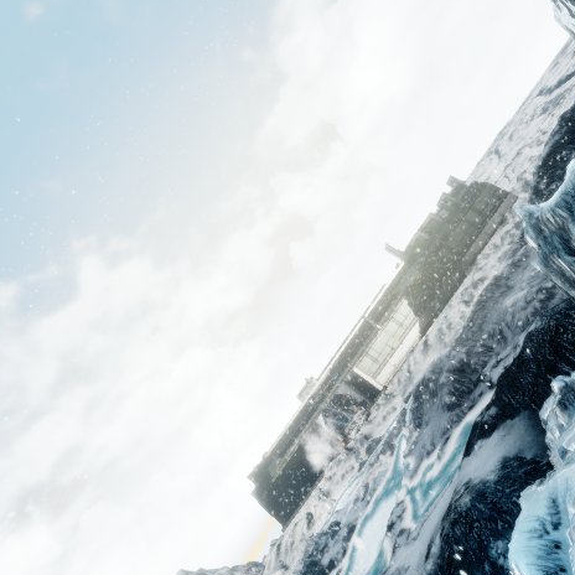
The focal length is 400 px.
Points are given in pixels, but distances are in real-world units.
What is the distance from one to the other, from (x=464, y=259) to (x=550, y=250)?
27.7 m

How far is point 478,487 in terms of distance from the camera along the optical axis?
30.2 feet

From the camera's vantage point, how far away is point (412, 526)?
43.5 feet

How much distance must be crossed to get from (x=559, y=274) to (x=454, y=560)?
6144 millimetres

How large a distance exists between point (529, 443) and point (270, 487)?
29.2 metres

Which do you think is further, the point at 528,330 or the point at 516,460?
the point at 528,330

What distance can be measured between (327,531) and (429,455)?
9118mm

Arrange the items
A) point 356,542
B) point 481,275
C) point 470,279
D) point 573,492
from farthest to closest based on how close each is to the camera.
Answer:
1. point 470,279
2. point 481,275
3. point 356,542
4. point 573,492

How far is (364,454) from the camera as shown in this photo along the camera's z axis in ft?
91.9

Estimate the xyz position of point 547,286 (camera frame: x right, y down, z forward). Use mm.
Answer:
(8691, -76, 14425)

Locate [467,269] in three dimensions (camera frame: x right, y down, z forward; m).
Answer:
(13.92, -1.52, 32.67)

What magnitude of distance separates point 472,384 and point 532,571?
10.2m

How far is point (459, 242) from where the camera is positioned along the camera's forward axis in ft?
108

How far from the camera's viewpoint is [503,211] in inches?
1281

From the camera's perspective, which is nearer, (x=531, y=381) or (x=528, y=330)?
(x=531, y=381)

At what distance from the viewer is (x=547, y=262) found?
6.95 metres

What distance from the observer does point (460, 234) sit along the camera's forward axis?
33011mm

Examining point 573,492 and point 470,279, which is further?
point 470,279

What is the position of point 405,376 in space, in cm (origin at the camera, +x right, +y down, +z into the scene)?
(823, 620, 2947)

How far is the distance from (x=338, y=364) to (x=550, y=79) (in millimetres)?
45708

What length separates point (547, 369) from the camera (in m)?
9.91

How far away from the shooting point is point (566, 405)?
7628 mm

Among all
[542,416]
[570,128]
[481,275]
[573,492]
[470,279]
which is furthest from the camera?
[470,279]
